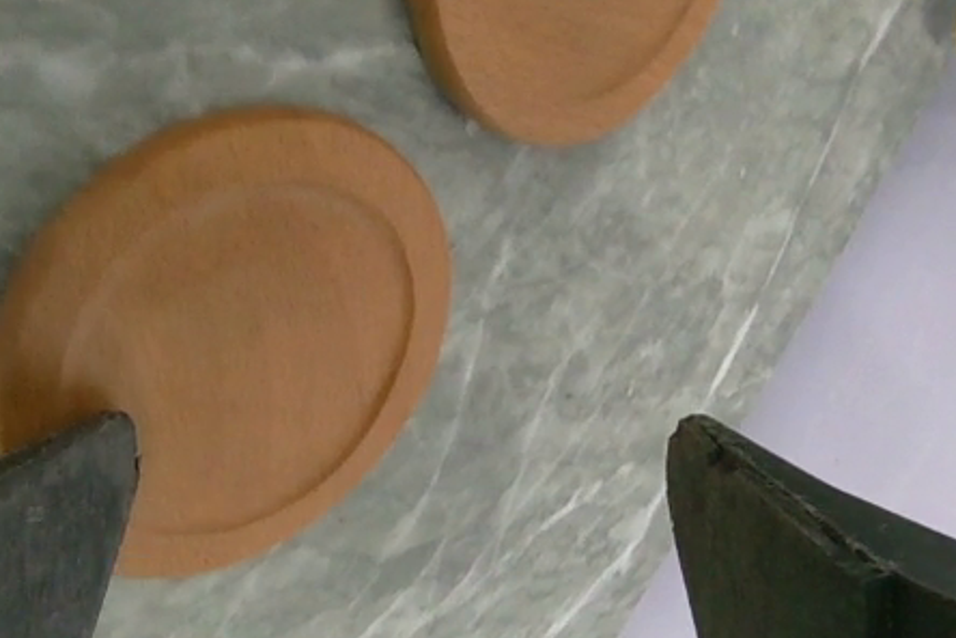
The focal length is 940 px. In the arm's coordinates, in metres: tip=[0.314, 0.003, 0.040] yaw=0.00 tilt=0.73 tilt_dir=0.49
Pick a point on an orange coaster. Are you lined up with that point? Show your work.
Orange coaster: pixel (227, 304)
Going straight down, the gripper lands at: (288, 342)
Gap right in the image: about -0.011 m
Gap up in the image: about 0.012 m
Image right, in the arm's axes = (cos(yaw), sin(yaw)) = (cos(0.00), sin(0.00)) = (1.000, 0.000)
Image up, in the arm's axes = (-sin(yaw), cos(yaw)) = (0.000, 1.000)
Move = gap right * image right + gap up * image up = -0.011 * (1.000, 0.000) + 0.012 * (0.000, 1.000) = (-0.011, 0.012) m
Goal = tip + move = (0.314, 0.003) + (-0.011, 0.012) = (0.303, 0.015) m
Length of the move = sqrt((-0.011)^2 + 0.012^2) = 0.016 m
Lined up (within 0.02 m)? 0.016 < 0.02, so yes
